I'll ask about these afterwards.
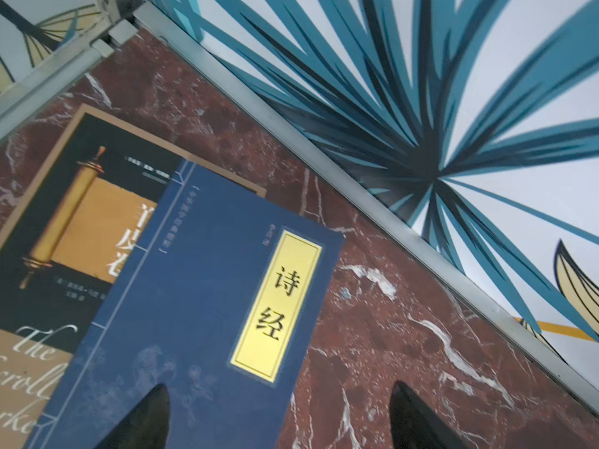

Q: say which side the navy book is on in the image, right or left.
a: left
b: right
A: a: left
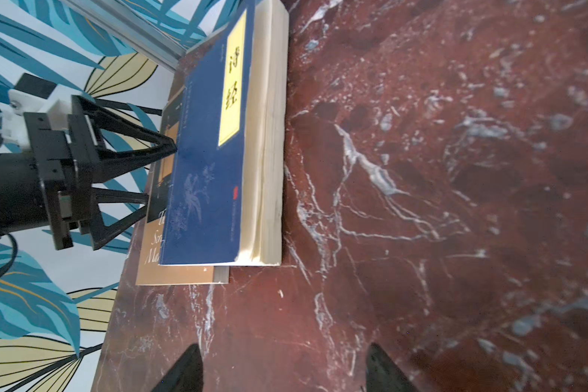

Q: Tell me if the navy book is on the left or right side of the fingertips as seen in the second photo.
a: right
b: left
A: b: left
